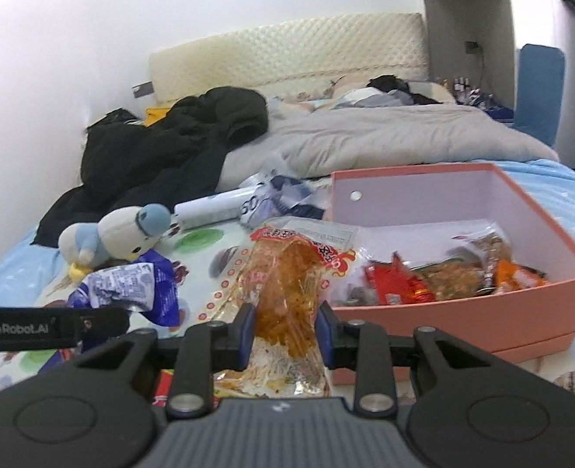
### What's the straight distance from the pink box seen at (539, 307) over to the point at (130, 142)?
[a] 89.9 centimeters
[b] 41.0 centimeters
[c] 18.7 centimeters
[a] 89.9 centimeters

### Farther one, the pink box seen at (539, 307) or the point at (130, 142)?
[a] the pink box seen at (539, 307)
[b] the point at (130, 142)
[b] the point at (130, 142)

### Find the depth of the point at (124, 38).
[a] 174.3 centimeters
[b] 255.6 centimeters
[a] 174.3 centimeters

